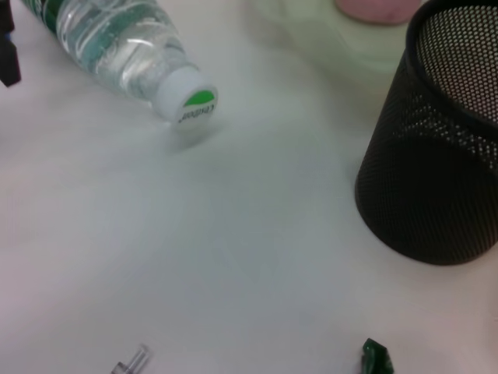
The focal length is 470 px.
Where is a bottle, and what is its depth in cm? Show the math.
Location: (123, 40)
Opposite edges: (95, 76), (166, 14)
Size in the image = sqrt((166 - 95)^2 + (76 - 14)^2) = 94 px
Physical size ≈ 5.5 cm
Depth = focal length * physical size / size in the image = 470 * 5.5 / 94 = 27.5 cm
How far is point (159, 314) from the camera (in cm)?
22.4
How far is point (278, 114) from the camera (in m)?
0.299
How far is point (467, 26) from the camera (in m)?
0.213
